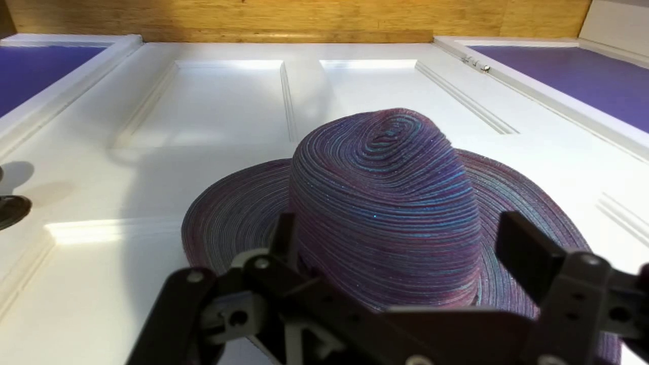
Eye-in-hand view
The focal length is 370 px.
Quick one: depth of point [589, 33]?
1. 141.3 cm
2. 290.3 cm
1.
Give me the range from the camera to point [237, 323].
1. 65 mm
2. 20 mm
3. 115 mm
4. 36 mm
3.
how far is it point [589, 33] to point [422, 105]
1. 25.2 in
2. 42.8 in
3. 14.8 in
2.
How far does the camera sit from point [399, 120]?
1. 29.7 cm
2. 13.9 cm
1.
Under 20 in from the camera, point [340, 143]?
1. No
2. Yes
2.
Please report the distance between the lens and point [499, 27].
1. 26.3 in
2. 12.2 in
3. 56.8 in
3.
